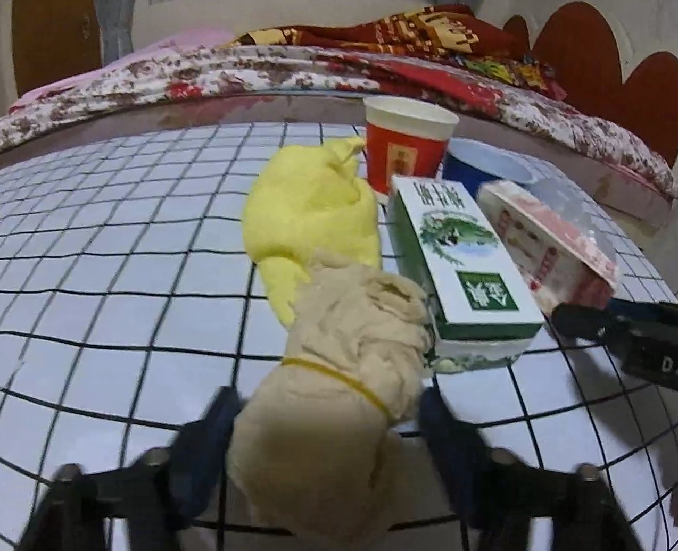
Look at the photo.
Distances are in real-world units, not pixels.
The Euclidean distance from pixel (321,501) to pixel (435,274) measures 103 mm.
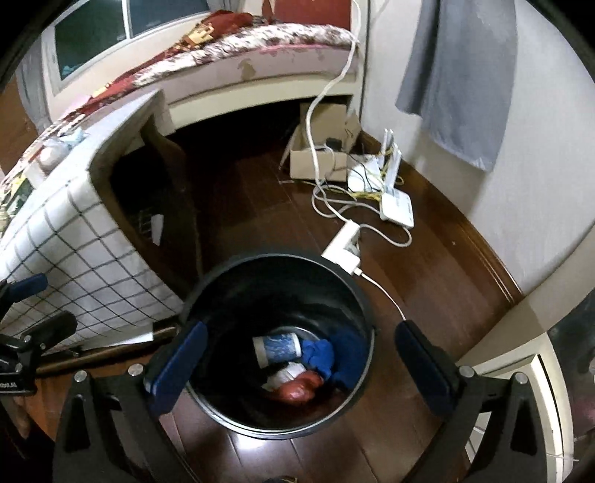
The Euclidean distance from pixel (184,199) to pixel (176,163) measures 124 mm.
